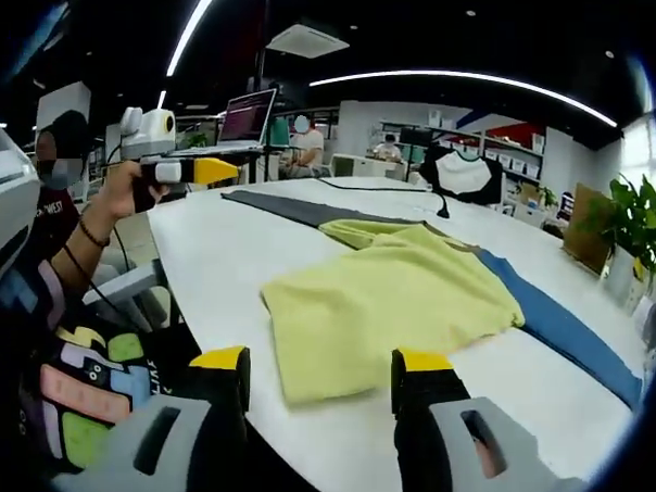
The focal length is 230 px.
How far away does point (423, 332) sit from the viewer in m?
0.164

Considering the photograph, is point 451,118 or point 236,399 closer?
point 236,399

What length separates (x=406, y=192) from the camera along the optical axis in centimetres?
84.2

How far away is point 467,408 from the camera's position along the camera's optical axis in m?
0.050

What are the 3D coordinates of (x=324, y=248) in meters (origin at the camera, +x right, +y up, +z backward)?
(-0.005, -0.003, -0.309)

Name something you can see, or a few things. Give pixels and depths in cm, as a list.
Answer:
- laptop [248, 117]: 79.9 cm
- yellow garment [394, 291]: 19.5 cm

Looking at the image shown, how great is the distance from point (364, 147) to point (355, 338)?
656.2 centimetres

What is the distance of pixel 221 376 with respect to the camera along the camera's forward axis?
0.076 metres

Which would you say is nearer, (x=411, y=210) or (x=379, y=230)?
(x=379, y=230)

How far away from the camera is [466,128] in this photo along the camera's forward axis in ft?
13.207

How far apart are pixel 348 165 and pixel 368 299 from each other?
3824 millimetres

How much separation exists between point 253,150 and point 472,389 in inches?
34.17

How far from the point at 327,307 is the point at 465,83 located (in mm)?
5371

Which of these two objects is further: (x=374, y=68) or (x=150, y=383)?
(x=374, y=68)

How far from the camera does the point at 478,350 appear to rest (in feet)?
0.498

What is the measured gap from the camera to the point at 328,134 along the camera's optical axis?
255.16 inches

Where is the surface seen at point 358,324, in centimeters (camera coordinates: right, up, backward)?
(2.3, -5.6, -15.8)

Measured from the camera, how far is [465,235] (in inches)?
17.46
